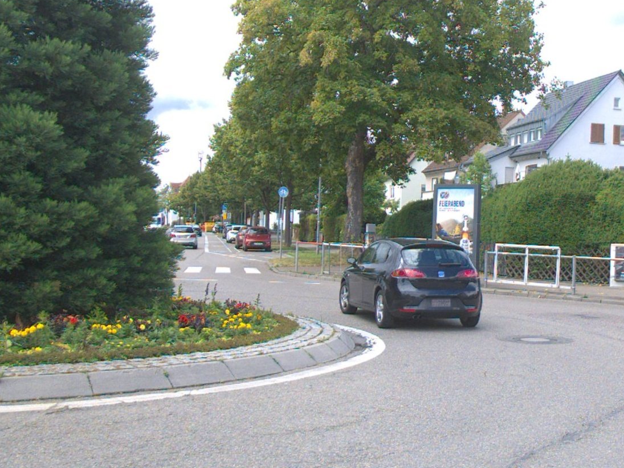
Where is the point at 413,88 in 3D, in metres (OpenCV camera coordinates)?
(3.67, -5.04, 33.06)

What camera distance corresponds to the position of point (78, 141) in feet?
40.7

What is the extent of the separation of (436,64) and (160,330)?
25.9 m

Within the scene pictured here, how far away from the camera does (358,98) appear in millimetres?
31051

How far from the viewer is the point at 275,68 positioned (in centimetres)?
3335

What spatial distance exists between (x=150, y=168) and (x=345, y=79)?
1922cm

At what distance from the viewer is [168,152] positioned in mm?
13351

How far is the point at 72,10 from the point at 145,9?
1841 millimetres

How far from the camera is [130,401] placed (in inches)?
333

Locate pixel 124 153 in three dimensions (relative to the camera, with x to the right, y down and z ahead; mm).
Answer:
(-2486, -1027, 12590)

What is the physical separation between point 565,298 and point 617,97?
44.0m

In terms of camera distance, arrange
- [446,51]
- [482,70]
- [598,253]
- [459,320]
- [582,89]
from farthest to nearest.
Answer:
[582,89], [446,51], [482,70], [598,253], [459,320]

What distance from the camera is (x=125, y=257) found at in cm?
1267

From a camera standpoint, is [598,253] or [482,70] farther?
[482,70]

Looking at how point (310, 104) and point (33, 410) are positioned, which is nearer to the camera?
point (33, 410)

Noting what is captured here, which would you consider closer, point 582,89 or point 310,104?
point 310,104

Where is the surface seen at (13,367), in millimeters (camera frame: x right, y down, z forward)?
(-2802, 1204, 9088)

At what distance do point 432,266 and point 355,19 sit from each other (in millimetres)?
18360

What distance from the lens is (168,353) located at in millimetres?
10022

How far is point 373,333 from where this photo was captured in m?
14.6

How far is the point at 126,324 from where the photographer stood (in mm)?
11479

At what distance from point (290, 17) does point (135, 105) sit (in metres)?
19.5

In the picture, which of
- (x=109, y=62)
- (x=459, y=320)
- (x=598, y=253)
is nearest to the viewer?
(x=109, y=62)
